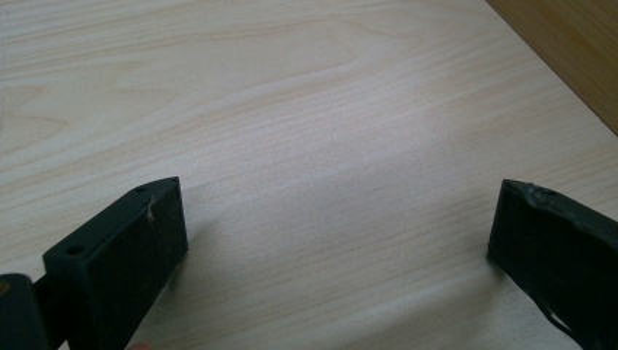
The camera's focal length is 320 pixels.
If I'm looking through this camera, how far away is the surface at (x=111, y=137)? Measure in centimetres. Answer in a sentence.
That's 11.6 centimetres.
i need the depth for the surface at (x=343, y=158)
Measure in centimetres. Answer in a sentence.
The surface at (x=343, y=158) sits about 11.0 centimetres away.
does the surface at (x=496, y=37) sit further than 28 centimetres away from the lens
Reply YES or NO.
NO
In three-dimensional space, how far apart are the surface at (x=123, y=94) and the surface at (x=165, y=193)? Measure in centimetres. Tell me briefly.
7.3 centimetres
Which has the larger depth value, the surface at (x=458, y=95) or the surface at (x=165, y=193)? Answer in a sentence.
That would be the surface at (x=458, y=95).
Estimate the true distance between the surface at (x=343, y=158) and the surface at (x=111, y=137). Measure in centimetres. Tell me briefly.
About 8.5 centimetres apart.
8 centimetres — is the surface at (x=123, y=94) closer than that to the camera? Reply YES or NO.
NO
